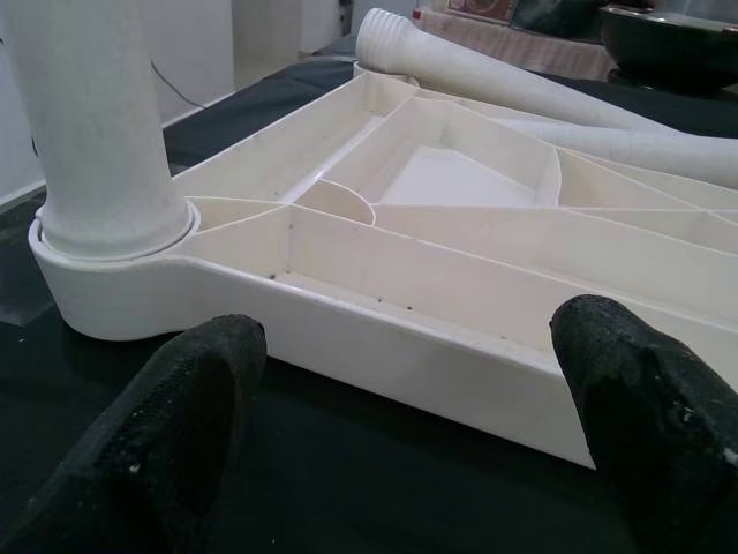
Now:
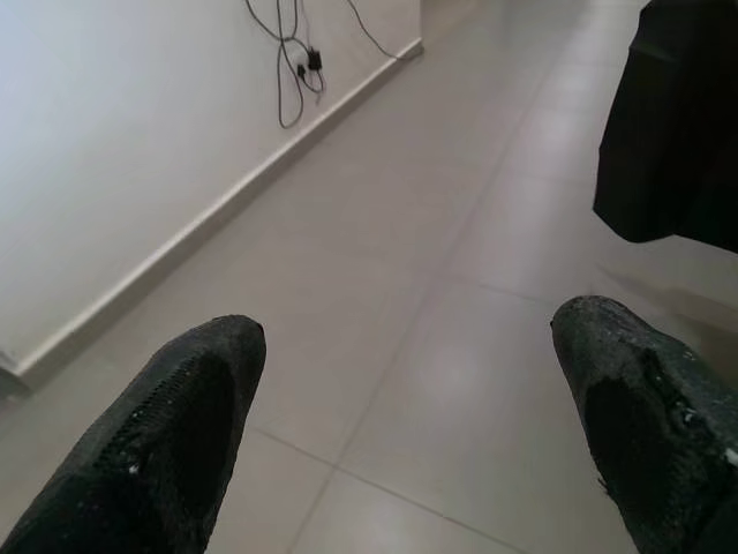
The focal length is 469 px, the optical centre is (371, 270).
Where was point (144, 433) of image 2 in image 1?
on the gripper
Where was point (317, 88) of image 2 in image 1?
hidden
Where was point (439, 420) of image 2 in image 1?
hidden
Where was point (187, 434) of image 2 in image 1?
on the gripper
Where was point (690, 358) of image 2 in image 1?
on the gripper
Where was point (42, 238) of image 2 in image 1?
out of view
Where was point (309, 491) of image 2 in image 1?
out of view
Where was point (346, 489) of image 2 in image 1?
out of view
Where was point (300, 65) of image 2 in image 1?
hidden
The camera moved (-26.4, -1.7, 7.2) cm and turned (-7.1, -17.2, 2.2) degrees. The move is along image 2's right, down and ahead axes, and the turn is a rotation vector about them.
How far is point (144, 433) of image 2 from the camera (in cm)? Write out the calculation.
Match in image 1: it moves with the camera, so can't triangulate
Estimated depth ~ 6.1 cm
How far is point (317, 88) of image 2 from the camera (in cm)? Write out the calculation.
Match in image 1: hidden, so can't triangulate
Estimated depth ~ 152.9 cm
